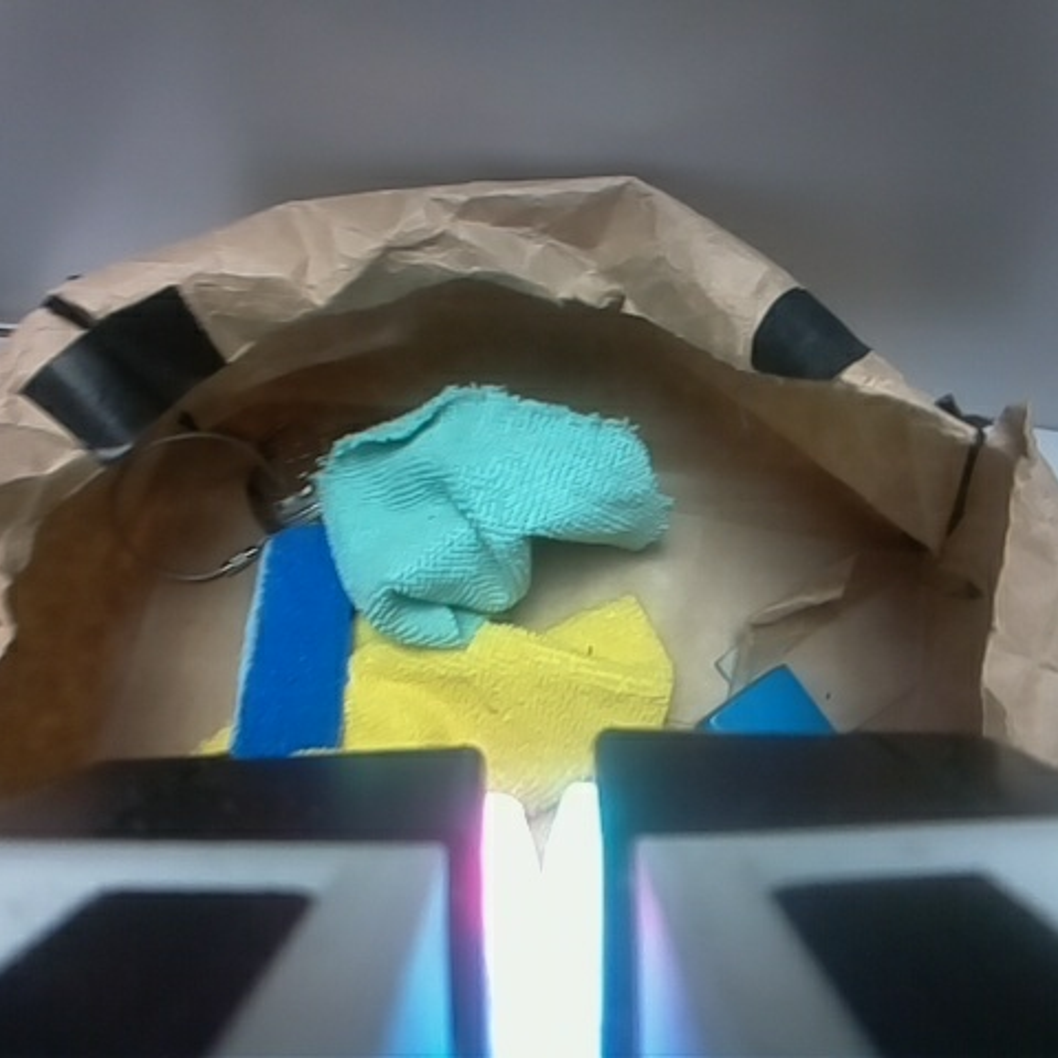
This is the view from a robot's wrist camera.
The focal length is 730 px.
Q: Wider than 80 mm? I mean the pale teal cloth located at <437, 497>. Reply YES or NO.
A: NO.
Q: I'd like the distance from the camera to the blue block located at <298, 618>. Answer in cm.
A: About 21.0 cm.
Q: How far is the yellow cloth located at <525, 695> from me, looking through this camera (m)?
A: About 0.208 m.
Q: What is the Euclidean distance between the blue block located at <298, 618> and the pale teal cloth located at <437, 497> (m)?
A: About 0.054 m.
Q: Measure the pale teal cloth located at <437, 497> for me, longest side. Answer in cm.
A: About 9.0 cm.
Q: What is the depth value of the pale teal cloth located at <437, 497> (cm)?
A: About 20.1 cm.
